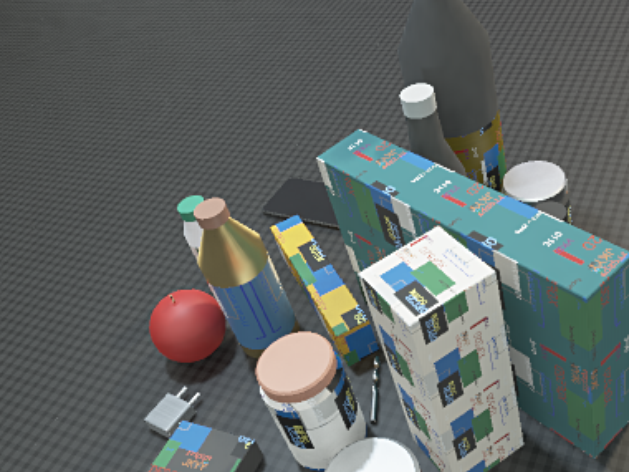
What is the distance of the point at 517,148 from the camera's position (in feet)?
3.099

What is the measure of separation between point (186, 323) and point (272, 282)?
0.099 m

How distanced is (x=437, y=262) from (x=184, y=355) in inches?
14.03

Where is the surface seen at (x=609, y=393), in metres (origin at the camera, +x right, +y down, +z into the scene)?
(0.230, 0.123, 0.564)

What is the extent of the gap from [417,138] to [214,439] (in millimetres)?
330

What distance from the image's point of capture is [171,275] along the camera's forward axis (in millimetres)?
942

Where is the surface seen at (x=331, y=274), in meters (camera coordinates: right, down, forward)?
(0.019, 0.040, 0.790)

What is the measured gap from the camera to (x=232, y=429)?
73.4 cm

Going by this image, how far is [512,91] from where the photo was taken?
104.5 centimetres

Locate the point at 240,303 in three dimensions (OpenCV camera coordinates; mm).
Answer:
(-71, 66, 741)

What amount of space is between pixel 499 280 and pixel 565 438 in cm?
16.9

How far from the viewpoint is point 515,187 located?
2.374 ft

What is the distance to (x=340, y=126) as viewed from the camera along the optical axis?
3.599 ft

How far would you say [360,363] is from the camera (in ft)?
2.462

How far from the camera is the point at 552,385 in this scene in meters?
0.583

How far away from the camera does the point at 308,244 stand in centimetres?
83.8
